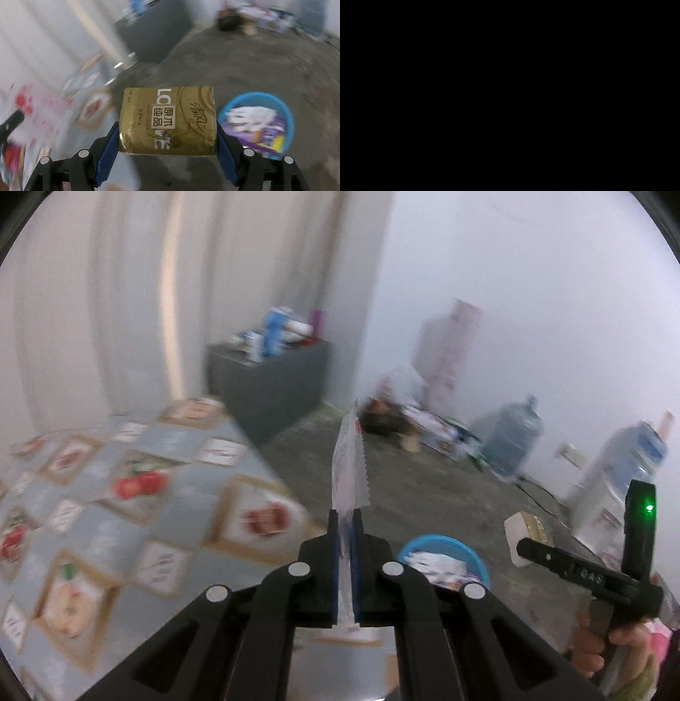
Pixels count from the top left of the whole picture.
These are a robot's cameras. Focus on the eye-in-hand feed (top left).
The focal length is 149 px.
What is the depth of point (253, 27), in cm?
91.5
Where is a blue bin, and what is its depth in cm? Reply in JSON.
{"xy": [285, 111], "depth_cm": 33.7}
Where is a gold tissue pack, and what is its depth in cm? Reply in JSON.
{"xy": [168, 120], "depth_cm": 9.3}
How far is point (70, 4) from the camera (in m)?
0.824
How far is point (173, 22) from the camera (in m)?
1.104
